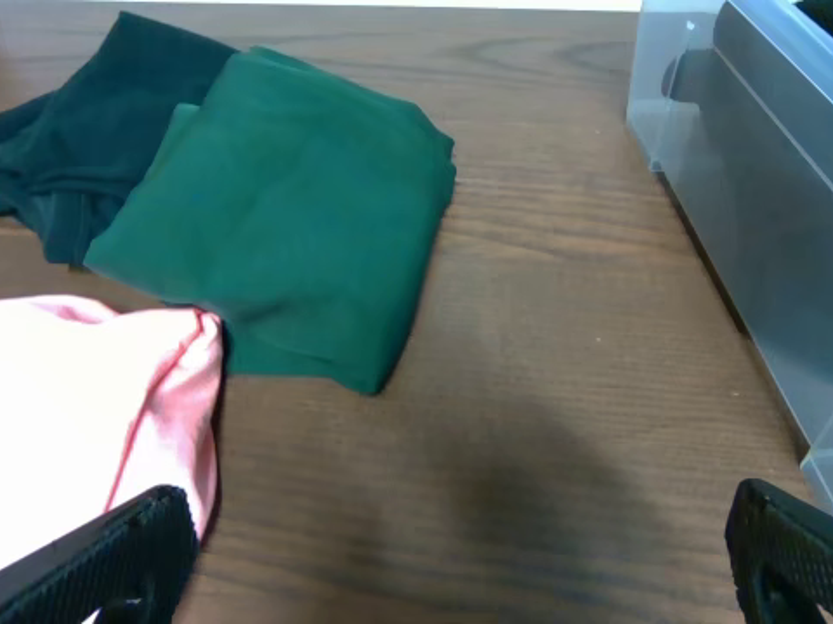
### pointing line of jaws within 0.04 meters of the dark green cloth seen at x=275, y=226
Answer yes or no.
no

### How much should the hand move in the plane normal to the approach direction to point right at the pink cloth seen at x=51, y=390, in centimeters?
14 centimeters left / 4 centimeters down

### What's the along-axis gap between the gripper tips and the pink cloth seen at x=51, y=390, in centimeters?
10 centimeters

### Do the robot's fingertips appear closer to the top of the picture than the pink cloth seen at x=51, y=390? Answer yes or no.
no

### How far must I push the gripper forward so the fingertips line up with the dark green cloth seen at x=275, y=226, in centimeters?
16 centimeters

